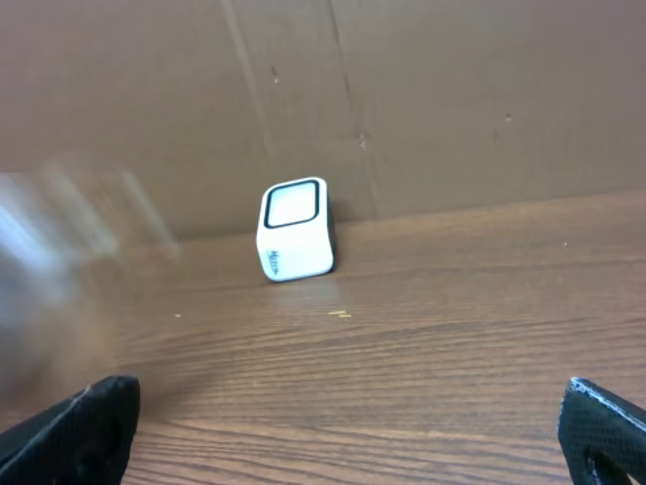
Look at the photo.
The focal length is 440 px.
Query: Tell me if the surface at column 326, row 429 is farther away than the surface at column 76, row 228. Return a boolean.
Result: False
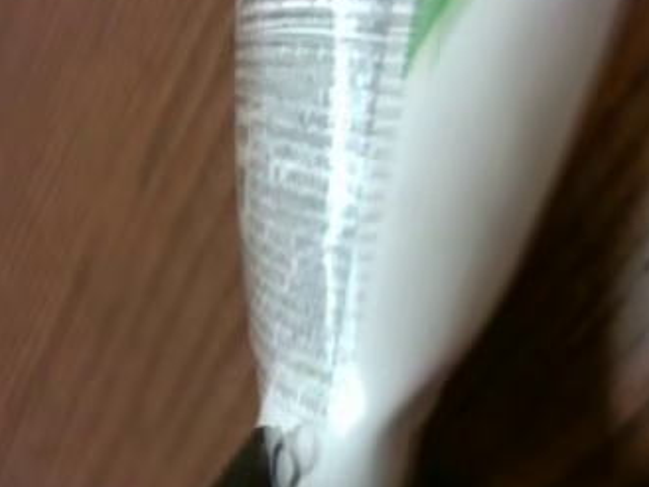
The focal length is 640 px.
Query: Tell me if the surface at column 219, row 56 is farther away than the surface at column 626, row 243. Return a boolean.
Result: True
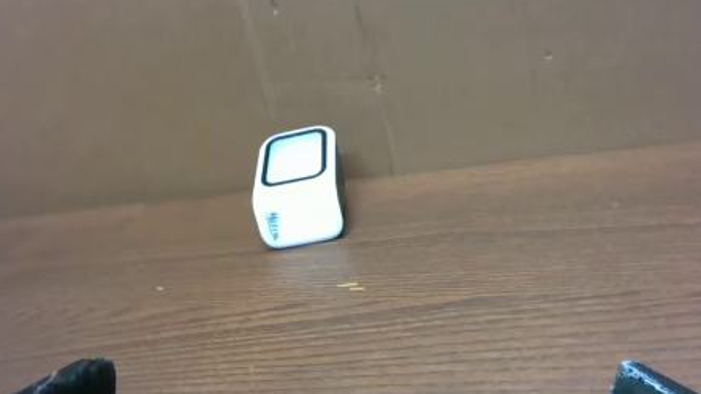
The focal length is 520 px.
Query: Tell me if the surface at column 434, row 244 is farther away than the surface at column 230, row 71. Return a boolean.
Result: False
